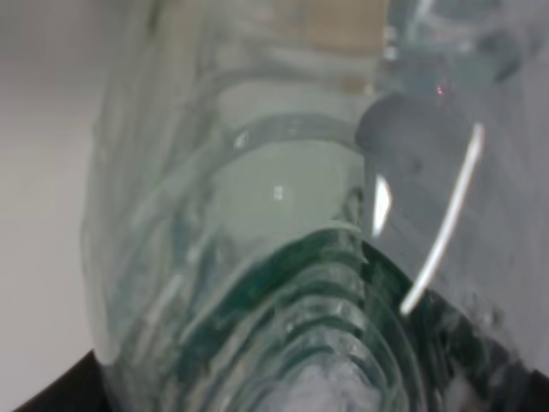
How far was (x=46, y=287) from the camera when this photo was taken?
23.1 cm

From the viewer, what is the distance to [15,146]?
8.69 inches

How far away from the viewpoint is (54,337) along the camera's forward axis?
0.239m

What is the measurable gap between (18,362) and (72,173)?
85 millimetres

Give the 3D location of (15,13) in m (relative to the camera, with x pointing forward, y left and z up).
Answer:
(0.225, 0.112, 0.083)

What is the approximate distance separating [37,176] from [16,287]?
0.047 m

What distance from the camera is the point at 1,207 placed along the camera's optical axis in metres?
0.210

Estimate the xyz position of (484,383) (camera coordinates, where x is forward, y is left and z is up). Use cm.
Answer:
(10.0, -3.9, -3.3)

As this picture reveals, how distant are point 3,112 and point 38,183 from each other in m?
0.032

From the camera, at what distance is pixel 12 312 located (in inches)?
8.61

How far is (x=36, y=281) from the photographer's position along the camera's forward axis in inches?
8.89

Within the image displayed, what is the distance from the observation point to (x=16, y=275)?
0.713 feet

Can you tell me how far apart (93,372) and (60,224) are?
152mm

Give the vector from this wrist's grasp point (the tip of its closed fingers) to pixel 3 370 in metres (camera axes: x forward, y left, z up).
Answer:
(0.105, 0.119, -0.040)

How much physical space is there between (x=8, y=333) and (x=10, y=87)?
0.103 m

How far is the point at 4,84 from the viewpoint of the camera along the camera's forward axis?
22.1 centimetres

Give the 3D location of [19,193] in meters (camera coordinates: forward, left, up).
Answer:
(0.217, 0.106, 0.005)

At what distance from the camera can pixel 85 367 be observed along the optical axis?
0.093 meters

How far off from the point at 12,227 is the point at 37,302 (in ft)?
0.119

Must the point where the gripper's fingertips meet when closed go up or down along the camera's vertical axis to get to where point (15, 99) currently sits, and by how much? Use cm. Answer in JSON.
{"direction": "up", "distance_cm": 7.5}
